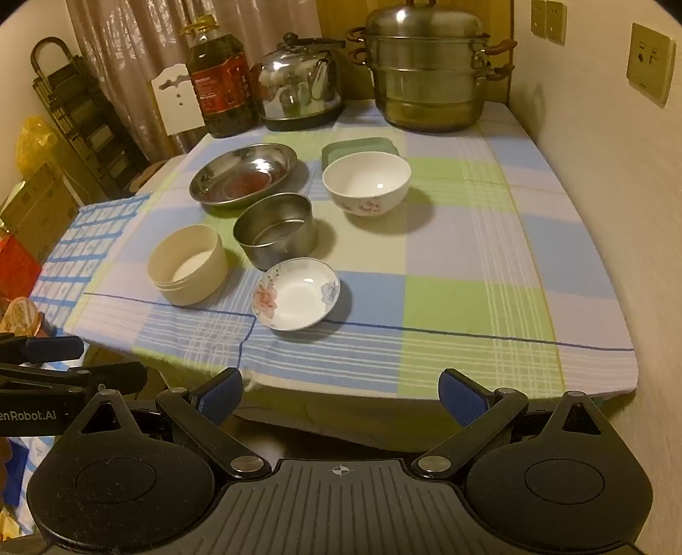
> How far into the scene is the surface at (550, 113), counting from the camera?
Depth: 46.2 cm.
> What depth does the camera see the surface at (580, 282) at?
The depth is 33.0 cm.
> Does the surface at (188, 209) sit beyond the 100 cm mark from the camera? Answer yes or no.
no
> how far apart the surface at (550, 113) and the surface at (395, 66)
My estimate is 33.0 cm.
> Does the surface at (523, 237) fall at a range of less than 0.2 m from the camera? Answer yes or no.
no
